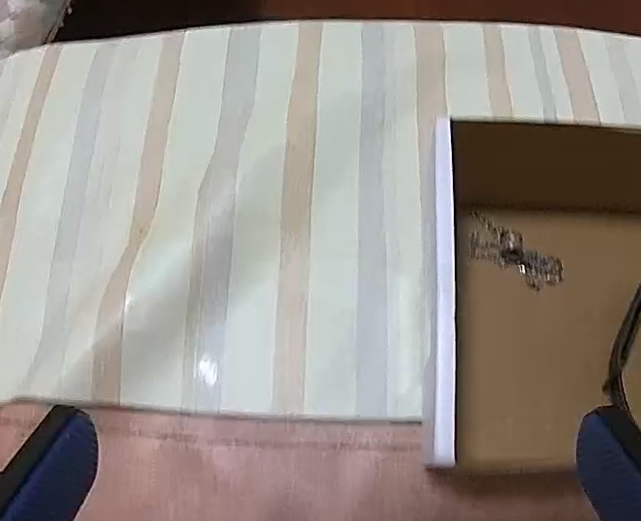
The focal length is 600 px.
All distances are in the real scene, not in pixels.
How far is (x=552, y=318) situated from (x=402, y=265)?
0.235ft

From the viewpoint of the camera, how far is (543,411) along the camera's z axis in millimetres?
233

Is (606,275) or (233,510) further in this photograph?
(606,275)

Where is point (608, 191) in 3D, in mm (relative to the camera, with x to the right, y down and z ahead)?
(129, -30, 242)

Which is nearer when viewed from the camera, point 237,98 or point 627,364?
point 627,364

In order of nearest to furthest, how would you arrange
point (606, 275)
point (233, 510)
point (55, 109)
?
point (233, 510), point (606, 275), point (55, 109)

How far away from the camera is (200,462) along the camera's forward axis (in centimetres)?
23.7

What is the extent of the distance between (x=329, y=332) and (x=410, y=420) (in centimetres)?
5.1

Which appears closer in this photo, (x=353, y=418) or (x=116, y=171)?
(x=353, y=418)

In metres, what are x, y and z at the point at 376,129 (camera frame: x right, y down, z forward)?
(0.027, -0.064, 0.284)

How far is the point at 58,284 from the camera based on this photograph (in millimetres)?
270

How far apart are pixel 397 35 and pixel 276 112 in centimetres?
8.1

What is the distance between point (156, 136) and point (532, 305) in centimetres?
20.3

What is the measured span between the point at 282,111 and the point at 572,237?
0.154 meters

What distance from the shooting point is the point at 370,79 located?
29.2 cm

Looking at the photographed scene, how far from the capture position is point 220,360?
250mm

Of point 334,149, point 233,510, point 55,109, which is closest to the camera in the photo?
point 233,510

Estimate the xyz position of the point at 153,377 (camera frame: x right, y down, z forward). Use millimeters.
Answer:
(-73, 51, 247)

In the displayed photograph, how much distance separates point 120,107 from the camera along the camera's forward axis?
0.996 ft

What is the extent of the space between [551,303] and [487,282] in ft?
0.102

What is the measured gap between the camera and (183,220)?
0.269 m

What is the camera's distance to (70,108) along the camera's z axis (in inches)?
12.07

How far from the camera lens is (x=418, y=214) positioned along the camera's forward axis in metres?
0.269
